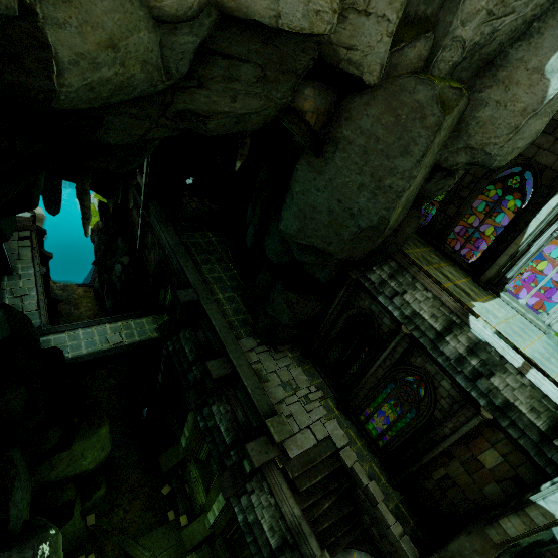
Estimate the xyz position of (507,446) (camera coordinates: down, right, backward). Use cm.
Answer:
(526, 719, -1006)

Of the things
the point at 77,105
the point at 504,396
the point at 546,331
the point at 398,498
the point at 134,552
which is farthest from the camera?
the point at 134,552

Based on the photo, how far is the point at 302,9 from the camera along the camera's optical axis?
5501mm

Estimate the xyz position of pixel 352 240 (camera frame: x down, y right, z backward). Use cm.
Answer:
(-142, 267, -1157)

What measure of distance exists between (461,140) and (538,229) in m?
5.04

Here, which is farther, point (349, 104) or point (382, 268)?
point (382, 268)

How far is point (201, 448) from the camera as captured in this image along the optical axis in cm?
1781

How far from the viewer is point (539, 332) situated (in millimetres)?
11775

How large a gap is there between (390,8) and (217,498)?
62.1 feet

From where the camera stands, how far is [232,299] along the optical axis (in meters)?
18.9

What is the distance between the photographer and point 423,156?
8.79 metres

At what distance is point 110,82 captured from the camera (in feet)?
14.1

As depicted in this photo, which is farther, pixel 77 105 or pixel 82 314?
pixel 82 314

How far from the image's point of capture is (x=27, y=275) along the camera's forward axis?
24192 mm

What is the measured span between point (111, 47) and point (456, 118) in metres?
8.70

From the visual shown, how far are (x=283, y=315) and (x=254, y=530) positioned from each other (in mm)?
8522

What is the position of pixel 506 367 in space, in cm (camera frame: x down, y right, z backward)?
(291, 755, -1052)

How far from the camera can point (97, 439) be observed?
1683 cm

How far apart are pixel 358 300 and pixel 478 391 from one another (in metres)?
5.52

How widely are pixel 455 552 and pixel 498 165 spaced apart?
40.7 ft

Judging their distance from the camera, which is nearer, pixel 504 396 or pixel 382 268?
pixel 504 396

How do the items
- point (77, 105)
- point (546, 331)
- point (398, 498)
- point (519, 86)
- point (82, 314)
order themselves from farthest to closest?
1. point (82, 314)
2. point (398, 498)
3. point (546, 331)
4. point (519, 86)
5. point (77, 105)

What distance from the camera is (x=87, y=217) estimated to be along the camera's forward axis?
863 cm
